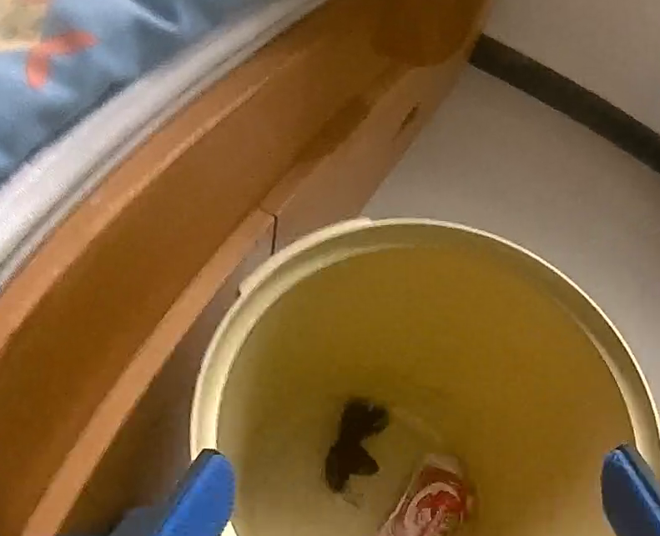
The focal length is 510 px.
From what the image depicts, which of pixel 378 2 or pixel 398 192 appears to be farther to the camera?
pixel 398 192

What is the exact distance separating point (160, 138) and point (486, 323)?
0.878 ft

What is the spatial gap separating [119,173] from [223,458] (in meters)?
0.17

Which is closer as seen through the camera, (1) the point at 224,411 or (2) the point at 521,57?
(1) the point at 224,411

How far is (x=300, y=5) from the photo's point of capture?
0.31 m

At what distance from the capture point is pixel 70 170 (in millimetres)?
205

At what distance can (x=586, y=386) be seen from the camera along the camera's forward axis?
1.068 feet

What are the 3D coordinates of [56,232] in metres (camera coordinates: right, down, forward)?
(-0.123, -0.018, 0.206)

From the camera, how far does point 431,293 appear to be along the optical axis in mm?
373

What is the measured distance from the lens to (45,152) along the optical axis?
0.645ft

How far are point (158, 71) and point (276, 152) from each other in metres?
0.13

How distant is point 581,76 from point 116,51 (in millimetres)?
938

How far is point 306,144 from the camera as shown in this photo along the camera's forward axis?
15.77 inches

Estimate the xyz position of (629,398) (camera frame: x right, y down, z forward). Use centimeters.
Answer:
(19.7, 8.5, 29.0)

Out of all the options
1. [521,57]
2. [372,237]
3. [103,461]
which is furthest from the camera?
[521,57]

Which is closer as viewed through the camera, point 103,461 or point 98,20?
point 98,20

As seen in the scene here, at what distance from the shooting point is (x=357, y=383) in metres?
0.50

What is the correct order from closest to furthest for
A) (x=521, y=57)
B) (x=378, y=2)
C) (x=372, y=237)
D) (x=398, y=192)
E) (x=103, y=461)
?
1. (x=103, y=461)
2. (x=372, y=237)
3. (x=378, y=2)
4. (x=398, y=192)
5. (x=521, y=57)

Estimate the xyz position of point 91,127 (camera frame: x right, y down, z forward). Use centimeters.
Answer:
(-11.1, -6.6, 21.2)

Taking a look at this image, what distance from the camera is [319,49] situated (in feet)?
1.10

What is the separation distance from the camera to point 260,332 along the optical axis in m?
0.30

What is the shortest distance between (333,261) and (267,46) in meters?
0.14

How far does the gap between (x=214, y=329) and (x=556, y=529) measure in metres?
0.30
